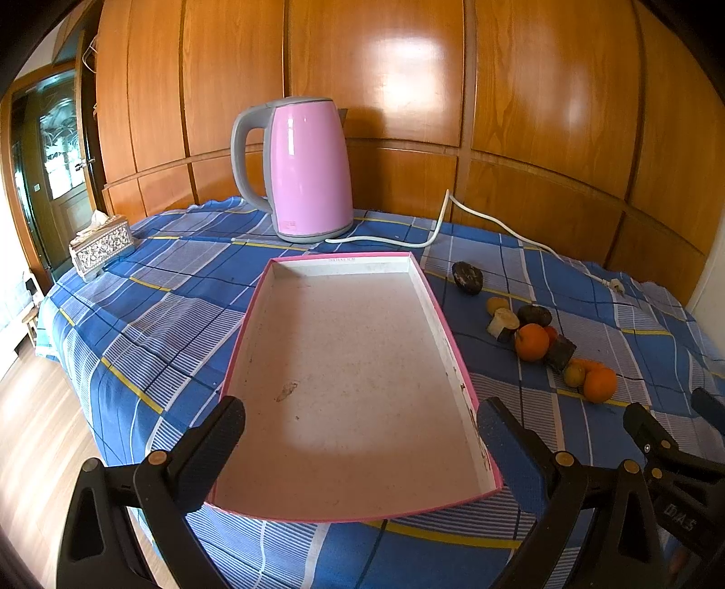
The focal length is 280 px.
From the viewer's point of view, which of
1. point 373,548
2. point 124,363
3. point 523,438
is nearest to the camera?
point 523,438

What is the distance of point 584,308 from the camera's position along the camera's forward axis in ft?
1.071

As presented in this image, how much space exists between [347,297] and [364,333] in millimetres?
63

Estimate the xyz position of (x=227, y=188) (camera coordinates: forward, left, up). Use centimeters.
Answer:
(66.5, 37.5, 36.0)

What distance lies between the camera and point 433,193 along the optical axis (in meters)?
0.513

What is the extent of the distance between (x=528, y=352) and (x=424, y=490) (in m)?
0.171

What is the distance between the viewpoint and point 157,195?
2.463ft

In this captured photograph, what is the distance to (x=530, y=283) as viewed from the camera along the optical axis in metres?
0.371

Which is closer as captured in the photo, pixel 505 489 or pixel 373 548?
pixel 373 548

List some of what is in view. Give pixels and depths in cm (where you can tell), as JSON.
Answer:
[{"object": "patterned tissue box", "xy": [102, 247]}, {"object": "blue checked cloth", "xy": [172, 290], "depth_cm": 35.6}, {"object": "pink-edged tray", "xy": [452, 335]}, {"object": "orange", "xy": [532, 342], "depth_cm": 24.0}, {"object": "pink kettle", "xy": [312, 172], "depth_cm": 37.7}, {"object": "dark fruit", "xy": [468, 276], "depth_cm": 33.2}]

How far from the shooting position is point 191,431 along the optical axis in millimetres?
73

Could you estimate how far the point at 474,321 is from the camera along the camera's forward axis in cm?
30.0

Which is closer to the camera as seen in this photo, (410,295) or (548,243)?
(410,295)

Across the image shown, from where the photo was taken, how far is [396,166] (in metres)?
0.503

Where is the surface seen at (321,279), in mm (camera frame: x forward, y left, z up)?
(353, 50, 47)

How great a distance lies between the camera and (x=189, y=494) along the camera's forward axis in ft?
0.185

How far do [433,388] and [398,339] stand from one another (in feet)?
0.212

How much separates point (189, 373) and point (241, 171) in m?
0.308
